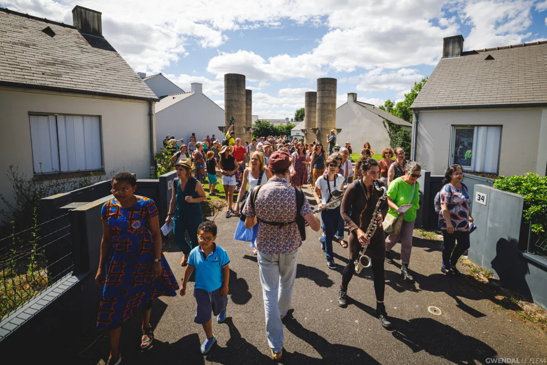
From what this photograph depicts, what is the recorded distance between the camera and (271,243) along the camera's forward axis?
3.36 meters

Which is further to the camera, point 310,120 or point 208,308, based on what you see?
point 310,120

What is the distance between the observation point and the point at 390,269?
5633mm

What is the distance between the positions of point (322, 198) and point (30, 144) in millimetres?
8223

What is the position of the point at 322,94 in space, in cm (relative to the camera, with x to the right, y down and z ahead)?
(343, -612, 2141)

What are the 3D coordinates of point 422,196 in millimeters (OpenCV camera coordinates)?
(3795, 353, 7848)

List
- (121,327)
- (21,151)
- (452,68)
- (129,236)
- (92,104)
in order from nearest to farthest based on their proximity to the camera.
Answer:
1. (129,236)
2. (121,327)
3. (21,151)
4. (92,104)
5. (452,68)

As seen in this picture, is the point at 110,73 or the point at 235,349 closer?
the point at 235,349

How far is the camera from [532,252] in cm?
461

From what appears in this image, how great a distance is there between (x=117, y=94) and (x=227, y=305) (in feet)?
28.6

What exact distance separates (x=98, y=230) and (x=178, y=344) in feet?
6.06

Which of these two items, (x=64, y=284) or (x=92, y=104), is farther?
(x=92, y=104)

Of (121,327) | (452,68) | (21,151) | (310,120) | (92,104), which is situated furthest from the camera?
(310,120)

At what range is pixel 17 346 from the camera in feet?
9.62

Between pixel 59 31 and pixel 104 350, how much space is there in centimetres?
1308

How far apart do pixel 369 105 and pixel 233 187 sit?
133ft

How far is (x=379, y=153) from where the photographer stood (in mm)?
35406

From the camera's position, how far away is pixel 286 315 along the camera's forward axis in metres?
4.00

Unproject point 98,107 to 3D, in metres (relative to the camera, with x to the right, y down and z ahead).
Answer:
(-5.70, -2.43, 10.05)

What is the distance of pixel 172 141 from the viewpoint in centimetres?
1170

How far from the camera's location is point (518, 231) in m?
4.83

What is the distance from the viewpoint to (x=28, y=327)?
121 inches

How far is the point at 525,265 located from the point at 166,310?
210 inches
